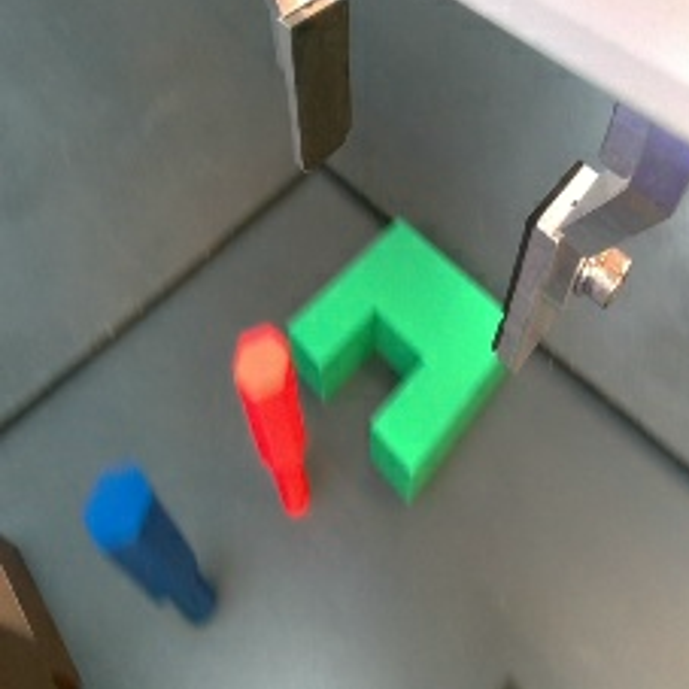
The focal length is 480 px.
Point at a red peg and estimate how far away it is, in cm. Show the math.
Pixel: (265, 380)
Endpoints: (251, 427), (302, 416)
Span in pixels = √((302 − 251)² + (427 − 416)²) = 52 px
Physical span ≈ 2.1 cm
Distance = focal length × physical span ÷ span in pixels = 480 × 2.1 ÷ 52 = 19.4 cm
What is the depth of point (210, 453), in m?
0.277
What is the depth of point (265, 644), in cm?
23.0
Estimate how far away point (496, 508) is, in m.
0.265
